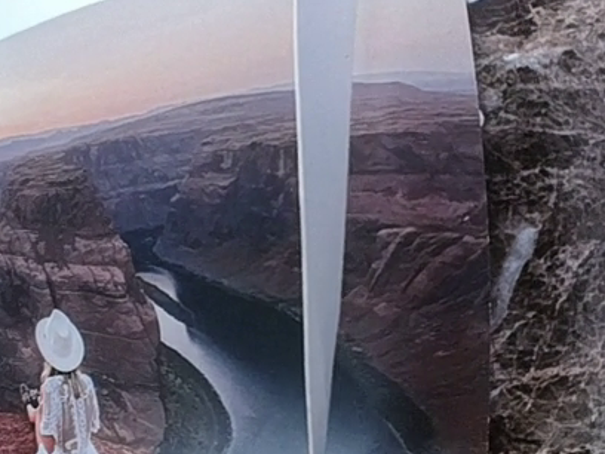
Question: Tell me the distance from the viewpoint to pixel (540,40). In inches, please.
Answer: Maybe 5.1 in.

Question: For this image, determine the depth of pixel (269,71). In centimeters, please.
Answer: Somewhere near 15.2 cm.

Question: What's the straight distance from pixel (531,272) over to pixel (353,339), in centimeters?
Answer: I'd say 5.2 cm.

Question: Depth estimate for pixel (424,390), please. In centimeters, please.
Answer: Close to 12.9 cm.

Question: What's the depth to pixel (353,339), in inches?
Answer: Maybe 5.4 in.

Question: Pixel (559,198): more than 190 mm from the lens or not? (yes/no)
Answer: No.

